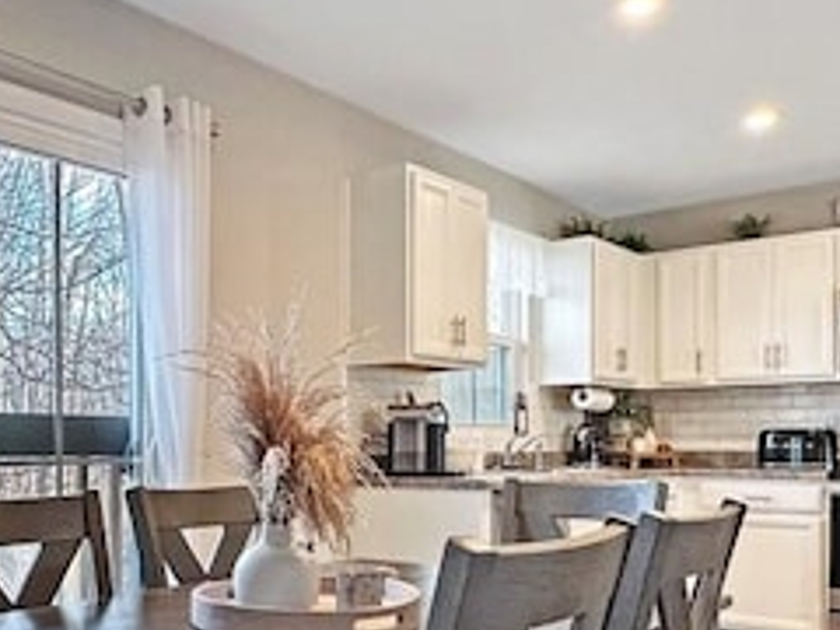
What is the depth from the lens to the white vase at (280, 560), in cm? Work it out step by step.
Edge pixels: (229, 582), (319, 581)
True size across the line of sight ≈ 15.8 cm
Size in pixels = sqrt((319 - 229)^2 + (582 - 581)^2) = 90 px
Focal length ≈ 980 px
Depth = focal length * true size / size in pixels = 980 * 15.8 / 90 = 172.0 cm
